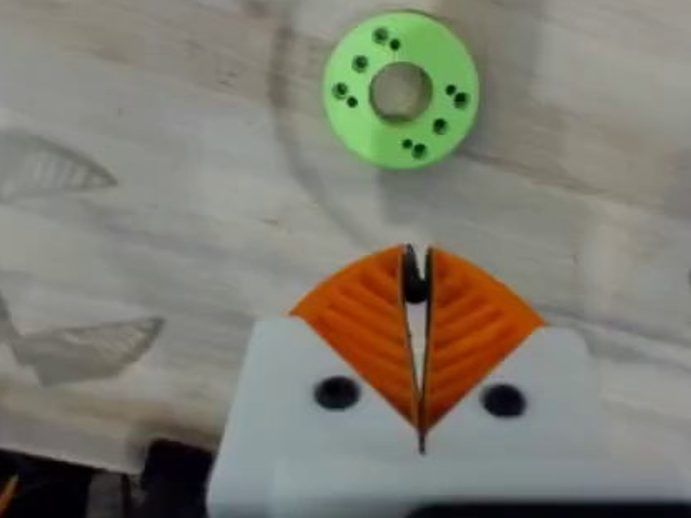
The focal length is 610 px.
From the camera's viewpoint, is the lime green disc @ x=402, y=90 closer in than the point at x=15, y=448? yes
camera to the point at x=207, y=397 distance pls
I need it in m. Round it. about 0.46m
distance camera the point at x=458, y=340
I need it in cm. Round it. about 16cm
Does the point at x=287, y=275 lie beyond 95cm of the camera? no
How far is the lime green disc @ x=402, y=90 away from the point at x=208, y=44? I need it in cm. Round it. about 11cm
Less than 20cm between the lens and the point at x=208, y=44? no
